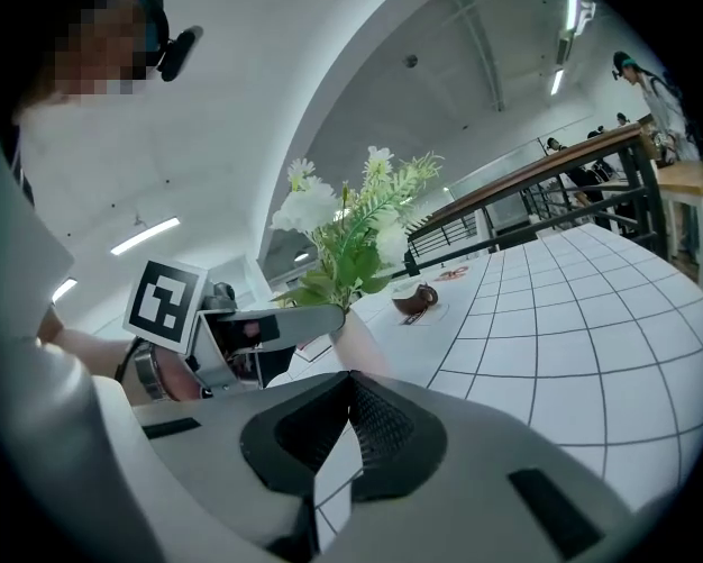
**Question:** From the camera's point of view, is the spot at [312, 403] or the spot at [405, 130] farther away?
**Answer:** spot at [405, 130]

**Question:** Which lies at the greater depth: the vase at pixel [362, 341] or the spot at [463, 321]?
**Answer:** spot at [463, 321]

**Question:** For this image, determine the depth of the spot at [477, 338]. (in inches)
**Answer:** 8.1

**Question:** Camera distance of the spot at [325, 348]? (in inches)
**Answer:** 17.7

